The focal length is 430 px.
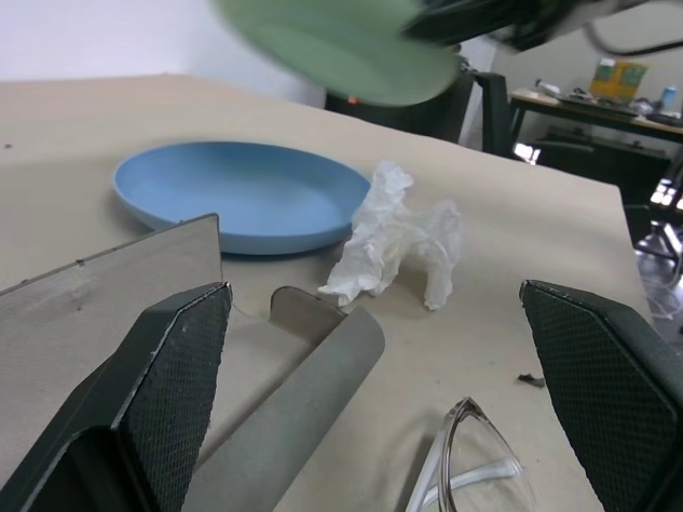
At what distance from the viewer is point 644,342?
0.065 metres

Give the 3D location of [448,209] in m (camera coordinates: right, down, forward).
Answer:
(0.066, -0.029, 0.262)

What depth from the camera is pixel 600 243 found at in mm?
384

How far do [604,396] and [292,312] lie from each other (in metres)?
0.149

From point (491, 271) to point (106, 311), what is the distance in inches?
9.41

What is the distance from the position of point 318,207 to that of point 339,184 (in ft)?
0.123

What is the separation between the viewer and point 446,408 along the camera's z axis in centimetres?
18.2

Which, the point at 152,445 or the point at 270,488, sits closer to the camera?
the point at 152,445

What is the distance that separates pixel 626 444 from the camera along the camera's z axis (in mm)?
64

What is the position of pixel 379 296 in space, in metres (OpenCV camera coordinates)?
(0.022, 0.024, 0.252)

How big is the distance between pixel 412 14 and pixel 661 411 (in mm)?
252

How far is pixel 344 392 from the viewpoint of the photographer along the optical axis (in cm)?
15.9

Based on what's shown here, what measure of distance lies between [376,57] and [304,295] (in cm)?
17.4

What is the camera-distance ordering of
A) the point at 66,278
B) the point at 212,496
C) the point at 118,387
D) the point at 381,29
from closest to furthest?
the point at 118,387 → the point at 212,496 → the point at 66,278 → the point at 381,29

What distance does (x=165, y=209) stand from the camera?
29.0 centimetres

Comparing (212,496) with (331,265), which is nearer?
(212,496)

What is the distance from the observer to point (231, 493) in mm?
111

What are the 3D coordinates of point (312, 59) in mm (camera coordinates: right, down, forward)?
(-20, -133, 288)

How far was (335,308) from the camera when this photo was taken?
0.188 meters

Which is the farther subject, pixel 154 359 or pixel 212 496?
pixel 212 496

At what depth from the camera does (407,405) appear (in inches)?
7.12

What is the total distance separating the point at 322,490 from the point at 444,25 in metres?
0.248

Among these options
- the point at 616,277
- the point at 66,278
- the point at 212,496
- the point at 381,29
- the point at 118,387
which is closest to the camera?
the point at 118,387
